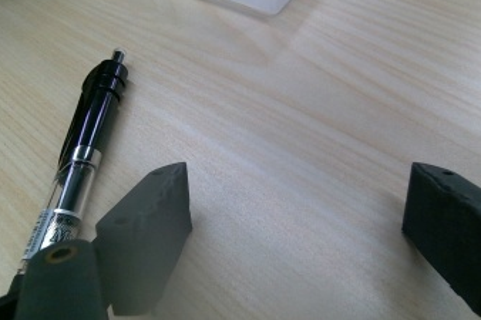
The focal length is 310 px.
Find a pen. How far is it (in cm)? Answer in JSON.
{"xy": [87, 138], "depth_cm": 11.2}
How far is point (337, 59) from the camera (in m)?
0.144
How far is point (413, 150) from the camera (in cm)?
12.0
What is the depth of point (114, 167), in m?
0.116
